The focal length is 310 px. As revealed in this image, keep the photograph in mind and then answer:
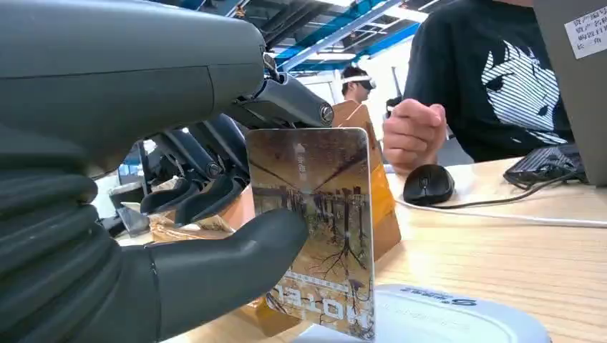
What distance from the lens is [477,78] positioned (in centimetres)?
63.2

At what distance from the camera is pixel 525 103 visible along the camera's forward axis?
1.944 feet

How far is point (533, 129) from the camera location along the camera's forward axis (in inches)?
23.00

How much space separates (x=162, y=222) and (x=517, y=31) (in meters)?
0.734

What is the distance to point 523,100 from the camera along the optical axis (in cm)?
59.4

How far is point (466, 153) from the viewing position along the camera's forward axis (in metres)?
0.698

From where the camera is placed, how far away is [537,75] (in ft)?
1.946

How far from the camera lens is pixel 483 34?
2.067 ft

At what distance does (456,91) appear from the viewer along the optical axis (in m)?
0.660

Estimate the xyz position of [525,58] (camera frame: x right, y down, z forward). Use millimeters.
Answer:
(431, -230, 604)

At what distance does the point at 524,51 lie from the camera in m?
0.607

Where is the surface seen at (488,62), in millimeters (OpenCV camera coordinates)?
(369, -227, 622)

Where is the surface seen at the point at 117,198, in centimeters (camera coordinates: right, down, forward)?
(-51.0, 6.7, 80.9)
